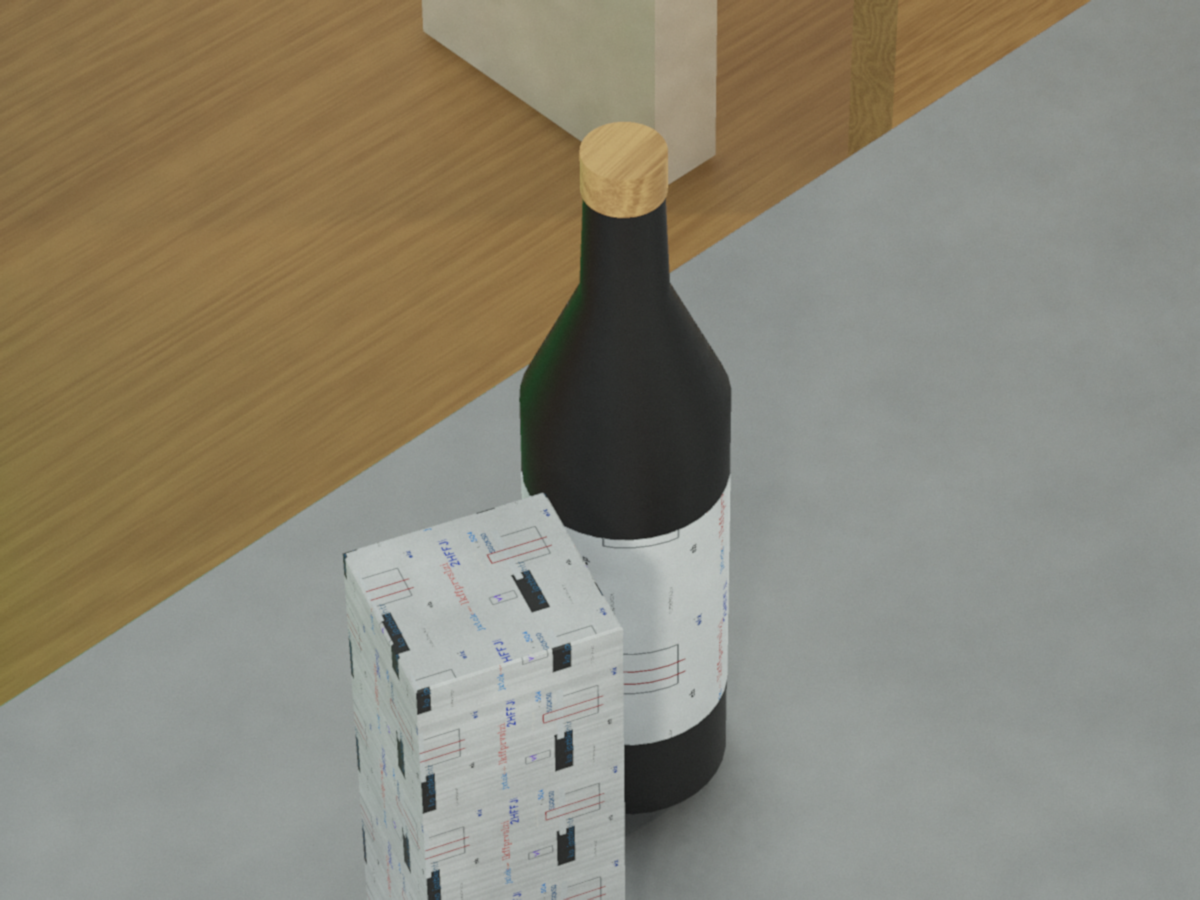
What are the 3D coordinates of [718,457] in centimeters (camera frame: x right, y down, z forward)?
(4.2, 0.3, 161.0)

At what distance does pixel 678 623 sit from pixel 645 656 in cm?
1.8

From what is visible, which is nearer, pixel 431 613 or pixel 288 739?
pixel 431 613

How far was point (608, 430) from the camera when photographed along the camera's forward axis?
5.189 ft

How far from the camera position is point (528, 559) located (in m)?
1.540

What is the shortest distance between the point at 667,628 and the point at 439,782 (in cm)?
14.7

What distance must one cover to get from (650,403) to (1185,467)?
349 millimetres

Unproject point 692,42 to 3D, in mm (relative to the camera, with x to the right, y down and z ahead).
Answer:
(65, -287, 3178)

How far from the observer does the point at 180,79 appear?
3.344 meters

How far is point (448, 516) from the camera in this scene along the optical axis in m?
1.831

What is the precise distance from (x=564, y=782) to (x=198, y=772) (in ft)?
0.737

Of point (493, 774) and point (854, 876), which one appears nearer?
point (493, 774)

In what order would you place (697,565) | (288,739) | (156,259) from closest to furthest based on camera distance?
1. (697,565)
2. (288,739)
3. (156,259)

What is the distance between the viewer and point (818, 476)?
184.5 cm

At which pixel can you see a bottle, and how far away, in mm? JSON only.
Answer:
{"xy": [640, 465], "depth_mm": 1586}

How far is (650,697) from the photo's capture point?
5.486 ft

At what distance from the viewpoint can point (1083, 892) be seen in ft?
5.540

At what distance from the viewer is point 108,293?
3180 mm
